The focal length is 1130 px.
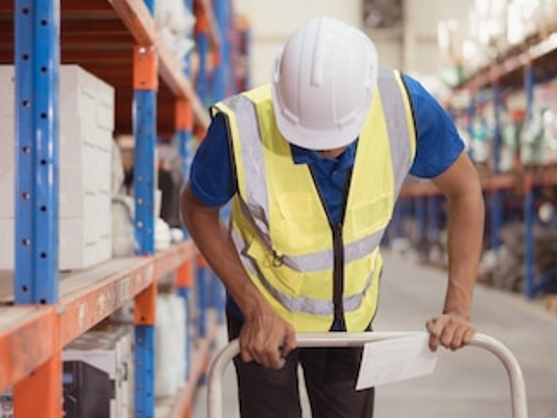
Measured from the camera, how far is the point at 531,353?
9.46 metres

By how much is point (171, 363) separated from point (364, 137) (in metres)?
2.83

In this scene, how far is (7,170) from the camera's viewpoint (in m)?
2.76

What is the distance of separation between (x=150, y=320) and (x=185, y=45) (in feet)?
6.64

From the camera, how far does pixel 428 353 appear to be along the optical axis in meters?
2.60

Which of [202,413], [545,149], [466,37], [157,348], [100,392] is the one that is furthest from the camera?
[466,37]

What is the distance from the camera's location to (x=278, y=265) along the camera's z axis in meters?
2.99

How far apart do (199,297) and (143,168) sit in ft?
16.4

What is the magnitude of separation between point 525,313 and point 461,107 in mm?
7542

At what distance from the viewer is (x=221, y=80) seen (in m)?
11.2

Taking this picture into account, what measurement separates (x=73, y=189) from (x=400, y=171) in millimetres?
878

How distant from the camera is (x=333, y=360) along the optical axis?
3144mm

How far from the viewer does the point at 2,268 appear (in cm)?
274

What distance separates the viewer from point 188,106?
6139 millimetres

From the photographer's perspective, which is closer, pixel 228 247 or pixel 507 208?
pixel 228 247

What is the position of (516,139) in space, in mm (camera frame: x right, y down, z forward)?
(3125, -919, 14973)

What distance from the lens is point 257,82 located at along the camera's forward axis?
87.9 ft

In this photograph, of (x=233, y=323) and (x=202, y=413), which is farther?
(x=202, y=413)

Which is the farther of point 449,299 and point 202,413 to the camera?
point 202,413

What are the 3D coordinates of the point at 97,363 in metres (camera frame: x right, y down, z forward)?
(-0.59, 0.50, 3.65)

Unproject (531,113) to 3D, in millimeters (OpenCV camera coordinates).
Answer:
(3159, -1195, 14215)

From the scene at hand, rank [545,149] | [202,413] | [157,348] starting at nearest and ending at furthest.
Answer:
1. [157,348]
2. [202,413]
3. [545,149]

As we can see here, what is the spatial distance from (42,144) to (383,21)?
23782 millimetres
